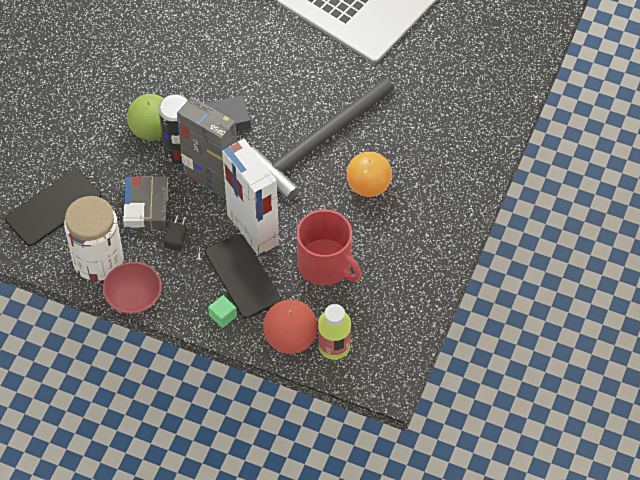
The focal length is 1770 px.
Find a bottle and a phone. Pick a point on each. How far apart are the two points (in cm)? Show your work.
Bottle: at (334, 332), depth ≈ 270.9 cm
Phone: at (49, 207), depth ≈ 291.3 cm
Difference in the image plane ≈ 50.5 cm
Depth difference = 291.3 - 270.9 = 20.4 cm
Distance = sqrt(difference in the image plane^2 + depth difference^2) = sqrt(50.5^2 + 20.4^2) = 54.5 cm
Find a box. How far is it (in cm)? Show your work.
Position in the image: (146, 203)
Edges: (146, 177), (146, 229)
Apparent span = 229 - 177 = 52 px
Actual span ≈ 9.0 cm
Distance = focal length * actual span / apparent span = 1770 * 9.0 / 52 = 306.3 cm
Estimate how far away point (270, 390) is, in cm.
354.5
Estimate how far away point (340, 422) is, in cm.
350.8
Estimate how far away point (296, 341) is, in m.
2.729
